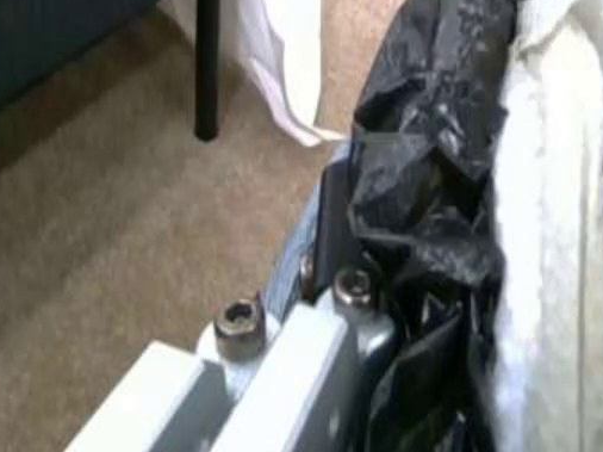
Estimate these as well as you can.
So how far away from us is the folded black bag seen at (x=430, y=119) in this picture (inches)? 4 inches
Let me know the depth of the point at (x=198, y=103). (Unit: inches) 26 inches
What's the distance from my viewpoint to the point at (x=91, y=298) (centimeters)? 56 centimeters
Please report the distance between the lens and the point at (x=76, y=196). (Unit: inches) 24 inches
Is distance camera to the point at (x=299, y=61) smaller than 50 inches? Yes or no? yes
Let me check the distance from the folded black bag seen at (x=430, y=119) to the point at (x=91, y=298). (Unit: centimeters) 52 centimeters
